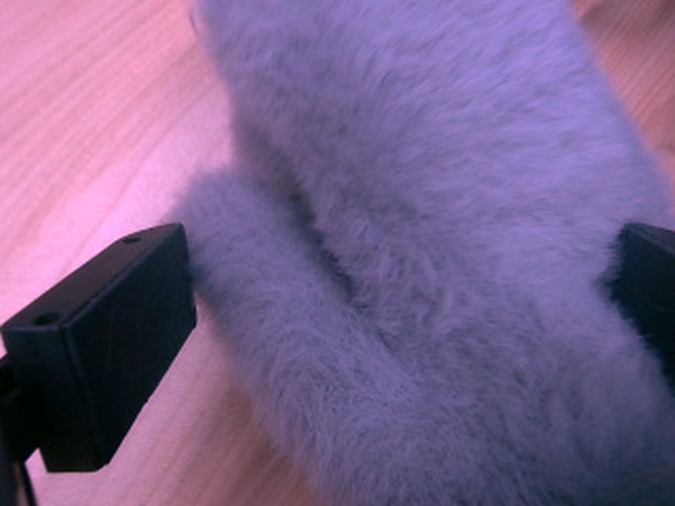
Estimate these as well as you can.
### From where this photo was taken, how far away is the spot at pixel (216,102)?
It's 15.0 cm away.

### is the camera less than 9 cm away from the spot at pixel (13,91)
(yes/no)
No

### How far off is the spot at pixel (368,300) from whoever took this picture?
Roughly 9.5 cm from the viewpoint.

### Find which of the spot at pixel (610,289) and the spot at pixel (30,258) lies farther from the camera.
I think the spot at pixel (30,258).

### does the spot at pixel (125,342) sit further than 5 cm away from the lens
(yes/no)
Yes

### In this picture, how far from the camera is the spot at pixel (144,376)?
About 7.8 cm.

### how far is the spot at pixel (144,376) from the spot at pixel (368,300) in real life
I'd say 4.3 cm.

